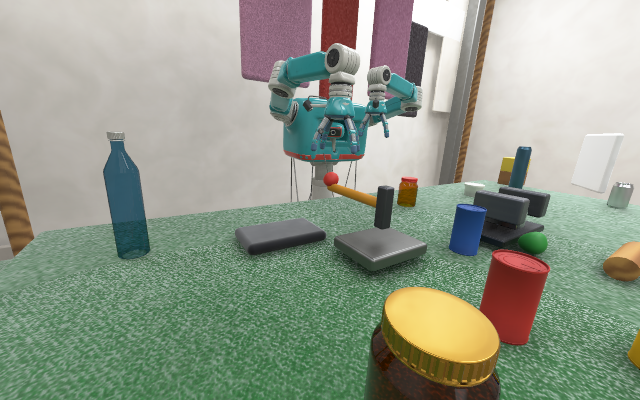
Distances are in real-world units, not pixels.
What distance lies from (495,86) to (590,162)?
3.02 metres

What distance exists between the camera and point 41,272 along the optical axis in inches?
19.35

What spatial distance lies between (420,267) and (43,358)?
63.1 centimetres

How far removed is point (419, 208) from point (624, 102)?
4171 millimetres

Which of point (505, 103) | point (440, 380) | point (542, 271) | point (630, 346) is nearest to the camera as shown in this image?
point (440, 380)

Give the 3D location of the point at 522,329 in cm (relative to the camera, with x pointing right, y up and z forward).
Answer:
(28.9, -18.5, 36.0)

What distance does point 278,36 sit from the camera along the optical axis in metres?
1.39

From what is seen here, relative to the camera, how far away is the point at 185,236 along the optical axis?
68.2 centimetres

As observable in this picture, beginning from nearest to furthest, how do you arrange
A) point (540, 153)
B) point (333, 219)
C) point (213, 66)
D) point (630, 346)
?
point (630, 346), point (333, 219), point (213, 66), point (540, 153)

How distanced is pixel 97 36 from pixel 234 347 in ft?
8.94

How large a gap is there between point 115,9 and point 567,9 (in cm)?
536.6

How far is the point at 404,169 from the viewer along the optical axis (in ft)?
13.93

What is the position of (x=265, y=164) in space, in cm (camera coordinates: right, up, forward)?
(-63.4, 41.3, 293.7)

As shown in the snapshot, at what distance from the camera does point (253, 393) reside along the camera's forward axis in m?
0.28

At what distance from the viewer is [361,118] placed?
1.32m

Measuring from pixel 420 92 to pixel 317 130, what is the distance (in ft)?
2.42

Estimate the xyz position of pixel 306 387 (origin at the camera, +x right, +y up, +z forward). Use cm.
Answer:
(-1.6, -21.8, 29.3)

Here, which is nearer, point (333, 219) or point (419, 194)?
point (333, 219)

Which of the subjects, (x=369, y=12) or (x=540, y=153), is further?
(x=540, y=153)

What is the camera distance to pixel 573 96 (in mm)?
3523

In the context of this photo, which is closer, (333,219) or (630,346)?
(630,346)

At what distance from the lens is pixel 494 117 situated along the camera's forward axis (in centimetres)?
436.8

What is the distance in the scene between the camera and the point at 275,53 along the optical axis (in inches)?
55.29
